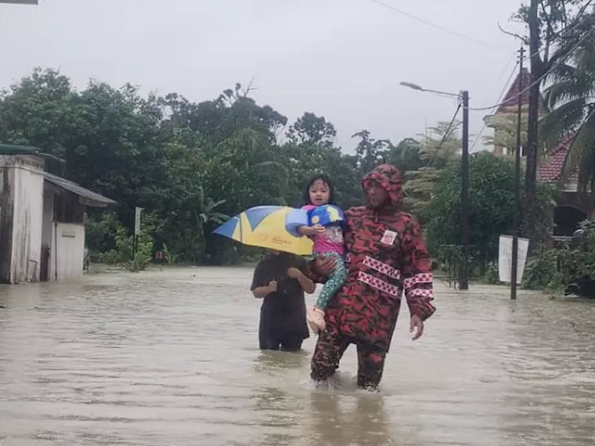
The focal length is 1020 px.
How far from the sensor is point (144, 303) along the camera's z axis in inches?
682

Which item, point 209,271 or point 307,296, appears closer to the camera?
point 307,296

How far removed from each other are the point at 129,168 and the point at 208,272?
26.6ft

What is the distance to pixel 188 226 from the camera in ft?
143

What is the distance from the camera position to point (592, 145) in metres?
33.3

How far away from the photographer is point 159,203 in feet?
137

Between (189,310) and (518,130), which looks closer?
(189,310)

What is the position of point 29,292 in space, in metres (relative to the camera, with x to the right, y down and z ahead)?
(-5.08, 1.31, 19.31)

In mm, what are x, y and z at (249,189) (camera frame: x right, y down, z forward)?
(-2250, -1579, 47532)

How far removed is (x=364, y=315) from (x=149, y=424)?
1761 millimetres

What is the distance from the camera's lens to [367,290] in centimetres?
691

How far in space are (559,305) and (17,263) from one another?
11639mm

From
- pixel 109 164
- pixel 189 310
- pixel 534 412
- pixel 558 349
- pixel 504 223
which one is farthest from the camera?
pixel 109 164

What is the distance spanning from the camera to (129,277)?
28.4 m

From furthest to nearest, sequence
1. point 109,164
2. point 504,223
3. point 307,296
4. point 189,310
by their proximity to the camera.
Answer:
1. point 109,164
2. point 504,223
3. point 307,296
4. point 189,310

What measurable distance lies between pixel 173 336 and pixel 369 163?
208 ft

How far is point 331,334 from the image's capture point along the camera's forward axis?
23.2 ft

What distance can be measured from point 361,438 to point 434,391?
2126 mm

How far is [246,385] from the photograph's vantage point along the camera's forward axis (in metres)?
7.61

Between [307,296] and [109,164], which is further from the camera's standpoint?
[109,164]

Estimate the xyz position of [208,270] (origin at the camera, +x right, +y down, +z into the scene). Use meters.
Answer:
(-3.23, 1.74, 37.02)

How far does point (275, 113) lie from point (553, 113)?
3809 cm

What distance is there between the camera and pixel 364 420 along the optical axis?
6.22 m
